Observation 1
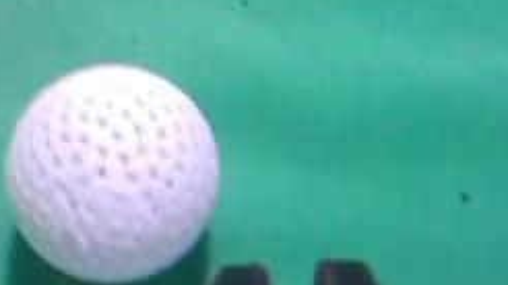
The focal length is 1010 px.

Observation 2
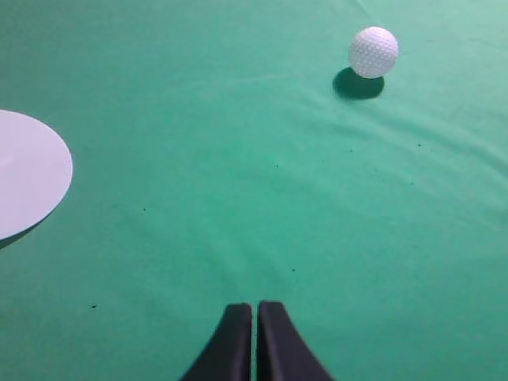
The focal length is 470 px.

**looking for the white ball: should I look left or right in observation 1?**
Left.

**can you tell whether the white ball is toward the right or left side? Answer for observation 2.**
Right.

